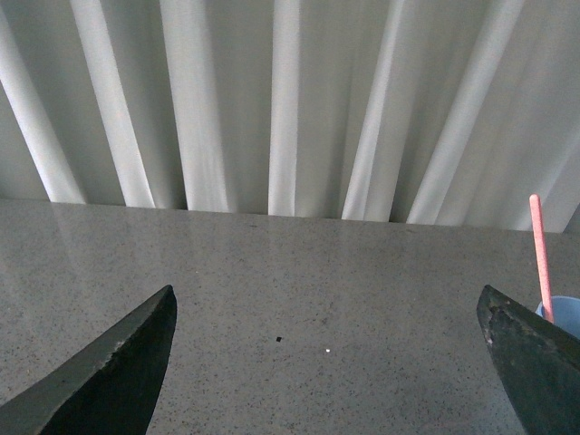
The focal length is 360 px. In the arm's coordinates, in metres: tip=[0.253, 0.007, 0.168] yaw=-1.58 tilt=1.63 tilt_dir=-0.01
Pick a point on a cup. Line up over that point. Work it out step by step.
Cup: pixel (562, 311)
Spot straight below the gripper: below the image
Gap right in the image ≈ 0.269 m
Gap up in the image ≈ 0.199 m
Image right, in the arm's axes = (cos(yaw), sin(yaw)) = (cos(-1.58), sin(-1.58)) = (-0.009, -1.000)
Image up, in the arm's axes = (-sin(yaw), cos(yaw)) = (1.000, -0.009)
Move = gap right × image right + gap up × image up = 0.269 × (-0.009, -1.000) + 0.199 × (1.000, -0.009) = (0.197, -0.271) m
Goal = tip + move = (0.253, 0.007) + (0.197, -0.271) = (0.450, -0.264) m
Length of the move = √(0.197² + (-0.271)²) = 0.335 m
Lined up to begin with (within 0.02 m)? 0.335 ≥ 0.02, so no
